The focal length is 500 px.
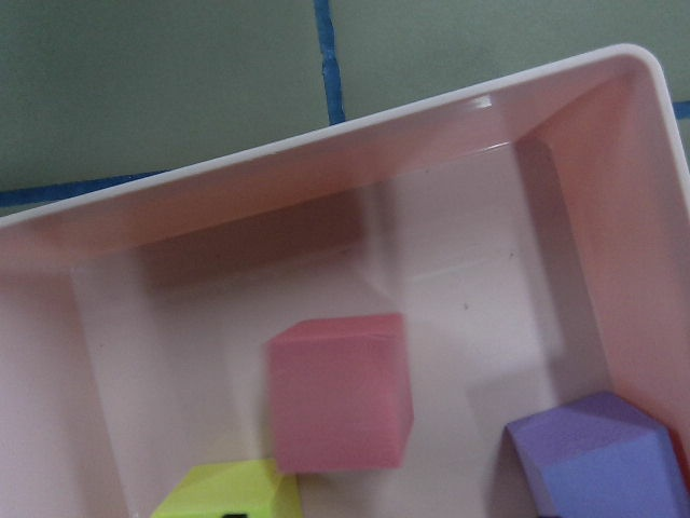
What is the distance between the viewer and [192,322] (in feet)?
1.007

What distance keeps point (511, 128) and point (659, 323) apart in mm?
117

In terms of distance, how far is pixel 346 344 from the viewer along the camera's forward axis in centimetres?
23.5

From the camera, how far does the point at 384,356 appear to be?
0.761 feet

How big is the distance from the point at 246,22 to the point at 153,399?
24.0 cm

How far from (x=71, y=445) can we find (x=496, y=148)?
299 mm

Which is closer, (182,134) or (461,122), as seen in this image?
(461,122)

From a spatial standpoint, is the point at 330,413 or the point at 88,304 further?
the point at 88,304

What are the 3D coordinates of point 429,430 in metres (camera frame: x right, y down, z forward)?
(0.049, 0.102, 0.295)

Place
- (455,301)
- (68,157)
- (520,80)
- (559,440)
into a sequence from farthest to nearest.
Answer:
(68,157)
(455,301)
(559,440)
(520,80)

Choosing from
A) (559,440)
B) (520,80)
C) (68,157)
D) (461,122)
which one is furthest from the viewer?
(68,157)

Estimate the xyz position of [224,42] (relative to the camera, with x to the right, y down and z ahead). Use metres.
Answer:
(-0.075, -0.133, 0.309)

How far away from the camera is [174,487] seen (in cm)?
30.7

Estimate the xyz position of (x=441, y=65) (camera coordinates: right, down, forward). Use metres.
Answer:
(0.057, -0.115, 0.298)

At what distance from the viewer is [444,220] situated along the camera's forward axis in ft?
0.970

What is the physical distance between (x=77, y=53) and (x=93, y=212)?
15.6cm

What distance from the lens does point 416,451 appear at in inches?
11.64

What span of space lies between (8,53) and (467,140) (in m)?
0.297

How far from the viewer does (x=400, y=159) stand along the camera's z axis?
262 millimetres

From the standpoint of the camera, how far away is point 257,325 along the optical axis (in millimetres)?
304

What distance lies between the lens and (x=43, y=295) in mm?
291

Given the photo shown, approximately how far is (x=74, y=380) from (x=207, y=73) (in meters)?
0.203

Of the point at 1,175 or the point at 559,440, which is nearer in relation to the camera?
the point at 559,440
